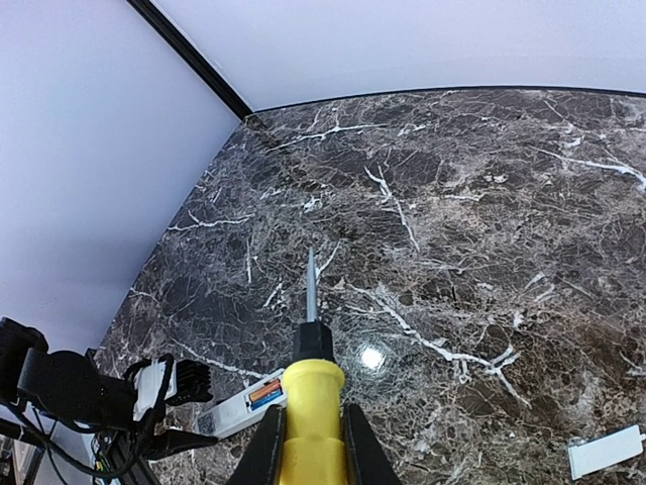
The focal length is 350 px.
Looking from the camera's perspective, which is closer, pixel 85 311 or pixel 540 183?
pixel 540 183

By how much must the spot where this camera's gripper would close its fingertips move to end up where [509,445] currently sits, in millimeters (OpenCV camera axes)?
(155, 108, 119)

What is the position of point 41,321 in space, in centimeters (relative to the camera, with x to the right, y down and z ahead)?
(-60.3, 17.4, 59.2)

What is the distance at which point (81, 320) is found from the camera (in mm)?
662

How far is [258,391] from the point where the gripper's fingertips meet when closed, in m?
0.282

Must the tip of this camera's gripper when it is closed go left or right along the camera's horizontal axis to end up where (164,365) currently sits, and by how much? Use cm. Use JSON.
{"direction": "left", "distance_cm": 14.2}

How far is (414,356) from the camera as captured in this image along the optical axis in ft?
0.989

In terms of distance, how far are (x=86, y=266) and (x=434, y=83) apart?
0.791 m

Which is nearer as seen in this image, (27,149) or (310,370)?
(310,370)

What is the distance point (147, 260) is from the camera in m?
0.713

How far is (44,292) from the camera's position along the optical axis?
59.4 centimetres

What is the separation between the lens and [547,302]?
254 mm

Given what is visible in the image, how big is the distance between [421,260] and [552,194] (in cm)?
16.1

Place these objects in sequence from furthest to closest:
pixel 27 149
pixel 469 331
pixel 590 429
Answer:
pixel 27 149, pixel 469 331, pixel 590 429

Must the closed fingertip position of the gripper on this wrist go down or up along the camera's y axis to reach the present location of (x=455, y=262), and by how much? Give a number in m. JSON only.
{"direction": "up", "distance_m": 0.033}

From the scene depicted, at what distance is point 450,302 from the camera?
1.016 feet

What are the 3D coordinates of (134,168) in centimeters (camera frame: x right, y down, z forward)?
(-41.0, -17.2, 71.0)

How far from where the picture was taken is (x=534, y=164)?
1.078ft

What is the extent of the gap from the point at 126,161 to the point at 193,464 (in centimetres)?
63.4

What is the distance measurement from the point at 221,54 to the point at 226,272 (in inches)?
20.68

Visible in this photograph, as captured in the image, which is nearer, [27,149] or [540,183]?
[540,183]

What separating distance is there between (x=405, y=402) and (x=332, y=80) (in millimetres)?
579

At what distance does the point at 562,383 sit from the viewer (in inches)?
8.38

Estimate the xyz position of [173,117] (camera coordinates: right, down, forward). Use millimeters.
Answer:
(-340, -304, 754)

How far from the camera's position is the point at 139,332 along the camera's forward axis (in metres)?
0.584

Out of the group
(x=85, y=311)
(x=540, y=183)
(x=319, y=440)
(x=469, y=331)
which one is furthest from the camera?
(x=85, y=311)

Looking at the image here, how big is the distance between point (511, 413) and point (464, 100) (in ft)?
1.346
